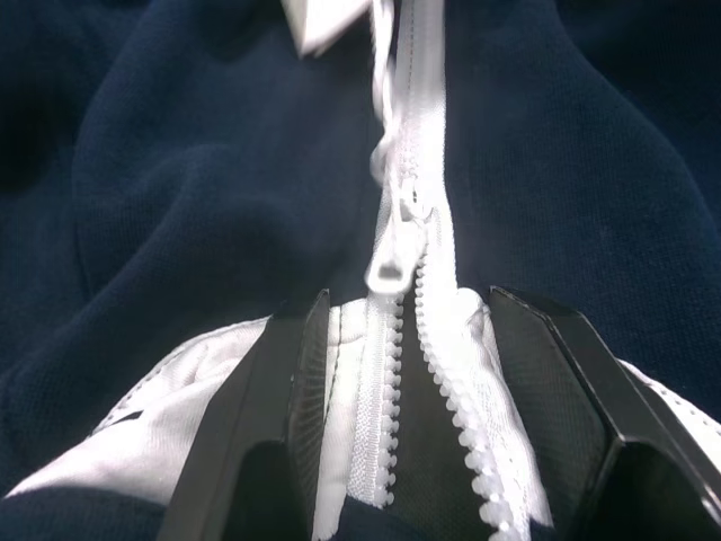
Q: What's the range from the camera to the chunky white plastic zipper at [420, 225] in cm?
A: 10.8 centimetres
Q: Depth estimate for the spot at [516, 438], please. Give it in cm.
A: 7.8 centimetres
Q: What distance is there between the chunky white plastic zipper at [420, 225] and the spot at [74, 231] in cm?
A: 8.6 centimetres
